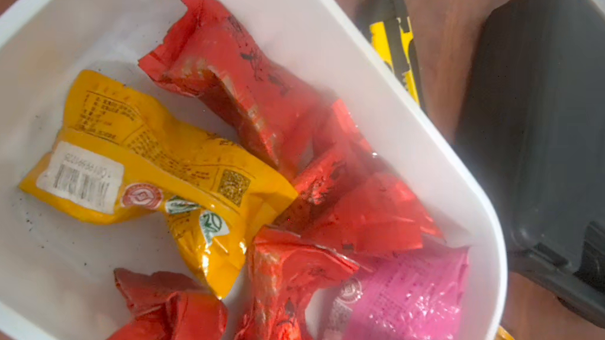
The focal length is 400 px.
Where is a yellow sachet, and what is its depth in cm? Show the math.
Pixel: (131, 162)
Edges: (61, 129), (254, 234)
Size in the image = sqrt((254 - 61)^2 + (234 - 129)^2) = 220 px
Real size: about 8.8 cm
Distance from the camera = focal length * real size / size in the image = 400 * 8.8 / 220 = 16.0 cm
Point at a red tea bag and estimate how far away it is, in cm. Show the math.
Pixel: (209, 64)
Edges: (169, 29), (313, 133)
Size in the image = sqrt((313 - 169)^2 + (133 - 29)^2) = 178 px
Real size: about 8.0 cm
Distance from the camera = focal length * real size / size in the image = 400 * 8.0 / 178 = 18.0 cm
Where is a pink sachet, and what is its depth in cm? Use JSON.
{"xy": [391, 325], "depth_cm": 21.5}
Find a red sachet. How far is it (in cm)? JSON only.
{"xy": [292, 268], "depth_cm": 17.3}
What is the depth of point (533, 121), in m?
0.25
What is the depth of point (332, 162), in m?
0.19
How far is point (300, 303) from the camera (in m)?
0.20
